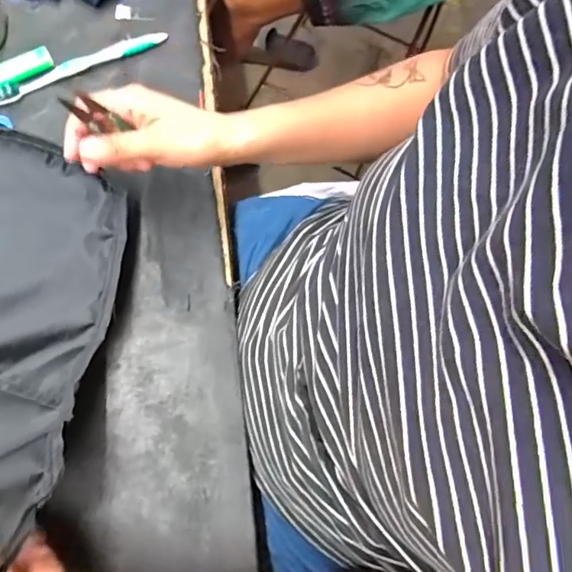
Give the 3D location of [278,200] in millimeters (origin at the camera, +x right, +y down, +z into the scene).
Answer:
(-15, -96, 548)

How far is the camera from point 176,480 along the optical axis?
39.0 cm

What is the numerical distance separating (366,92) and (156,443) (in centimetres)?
32.4

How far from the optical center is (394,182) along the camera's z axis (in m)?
0.281

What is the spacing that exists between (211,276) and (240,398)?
0.105 m

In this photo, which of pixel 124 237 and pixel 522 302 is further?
pixel 124 237

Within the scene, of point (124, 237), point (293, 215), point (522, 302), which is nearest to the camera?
point (522, 302)

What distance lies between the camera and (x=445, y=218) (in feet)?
0.862

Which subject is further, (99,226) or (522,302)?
(99,226)

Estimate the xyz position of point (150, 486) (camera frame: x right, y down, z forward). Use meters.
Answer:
(-0.111, 0.157, 0.384)

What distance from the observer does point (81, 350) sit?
0.343 meters

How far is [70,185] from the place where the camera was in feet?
1.226

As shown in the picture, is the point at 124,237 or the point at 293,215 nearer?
the point at 124,237

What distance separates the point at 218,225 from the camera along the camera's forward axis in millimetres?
439

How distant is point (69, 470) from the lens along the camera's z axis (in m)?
0.372

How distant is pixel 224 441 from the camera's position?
40.2 centimetres

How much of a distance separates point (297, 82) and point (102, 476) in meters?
1.344

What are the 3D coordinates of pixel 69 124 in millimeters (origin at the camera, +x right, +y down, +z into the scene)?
(-159, -118, 326)

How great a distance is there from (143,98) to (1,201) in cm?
14.7

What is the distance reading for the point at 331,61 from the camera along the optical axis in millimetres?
1455

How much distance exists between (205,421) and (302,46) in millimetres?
1255

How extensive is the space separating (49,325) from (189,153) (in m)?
0.165

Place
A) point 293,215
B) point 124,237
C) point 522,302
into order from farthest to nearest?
point 293,215, point 124,237, point 522,302
